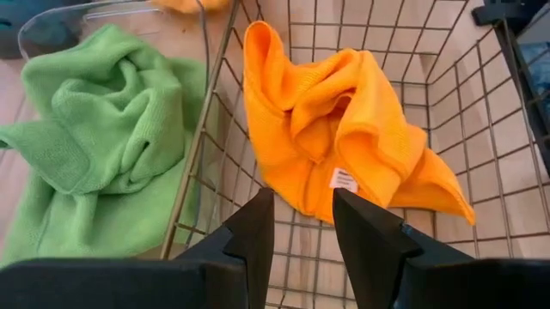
- how do i move the hand so it points straight at the green towel located at (115, 95), left/right and up/down
A: left 14.3cm, down 2.6cm B: right 14.3cm, up 2.6cm C: left 14.3cm, up 2.6cm D: right 14.3cm, down 2.6cm
- C
- Ignoring left-right and up-down, how far ahead of the fingers along the gripper's axis is the green towel located at (115, 95)?
A: 25.3cm B: 13.3cm
- B
